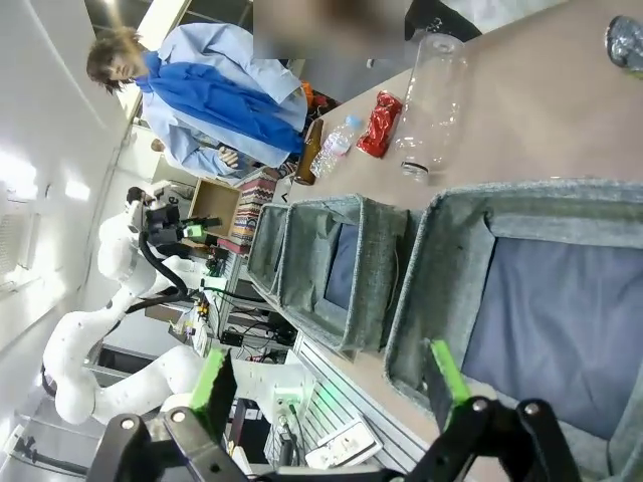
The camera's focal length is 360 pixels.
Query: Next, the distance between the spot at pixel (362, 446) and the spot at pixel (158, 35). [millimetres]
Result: 4547 mm.
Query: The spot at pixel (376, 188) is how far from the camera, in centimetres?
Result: 66.8 cm.
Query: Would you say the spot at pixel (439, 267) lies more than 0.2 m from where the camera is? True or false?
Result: True.
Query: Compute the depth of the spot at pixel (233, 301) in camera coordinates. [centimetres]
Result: 237.1 cm.
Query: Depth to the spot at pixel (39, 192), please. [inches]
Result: 108.0 in.
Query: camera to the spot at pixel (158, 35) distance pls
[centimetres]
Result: 347.9 cm.
